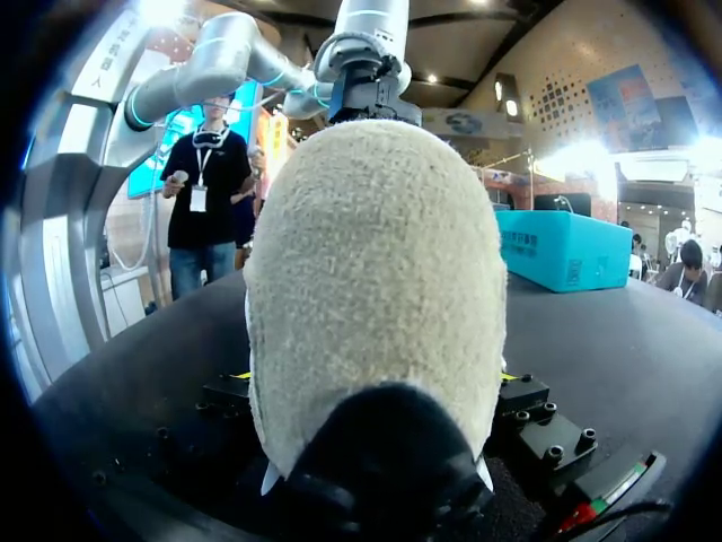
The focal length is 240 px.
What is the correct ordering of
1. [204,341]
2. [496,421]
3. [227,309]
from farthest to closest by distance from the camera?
[227,309] > [204,341] > [496,421]

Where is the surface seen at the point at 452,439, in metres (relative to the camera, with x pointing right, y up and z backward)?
(0.016, -0.033, -0.039)

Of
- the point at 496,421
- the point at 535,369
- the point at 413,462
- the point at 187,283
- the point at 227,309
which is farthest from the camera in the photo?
the point at 187,283

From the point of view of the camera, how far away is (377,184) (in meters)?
0.046

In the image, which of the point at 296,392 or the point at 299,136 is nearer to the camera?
the point at 296,392

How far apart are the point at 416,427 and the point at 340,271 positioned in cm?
3.4

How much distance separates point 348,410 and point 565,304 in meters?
0.374

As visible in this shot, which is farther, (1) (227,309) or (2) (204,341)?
(1) (227,309)

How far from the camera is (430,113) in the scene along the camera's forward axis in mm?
5351

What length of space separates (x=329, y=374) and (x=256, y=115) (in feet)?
5.604

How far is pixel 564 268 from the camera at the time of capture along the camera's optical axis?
1.030ft

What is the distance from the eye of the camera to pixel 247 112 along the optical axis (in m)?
1.056

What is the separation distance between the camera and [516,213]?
445 millimetres

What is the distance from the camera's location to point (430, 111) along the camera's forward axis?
531.1cm

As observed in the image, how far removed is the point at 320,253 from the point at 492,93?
7092mm

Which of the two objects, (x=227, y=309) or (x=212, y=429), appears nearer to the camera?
(x=212, y=429)

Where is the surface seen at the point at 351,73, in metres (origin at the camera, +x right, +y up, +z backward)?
(-0.033, 0.260, -0.219)

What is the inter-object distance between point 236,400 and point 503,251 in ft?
1.898

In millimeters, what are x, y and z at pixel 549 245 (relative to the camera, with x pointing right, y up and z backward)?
(312, 58, -344)

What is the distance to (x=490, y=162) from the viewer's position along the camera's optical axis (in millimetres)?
5177

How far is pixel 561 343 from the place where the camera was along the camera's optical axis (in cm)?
17.8

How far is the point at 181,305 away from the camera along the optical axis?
268 millimetres

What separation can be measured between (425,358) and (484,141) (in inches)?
267.05
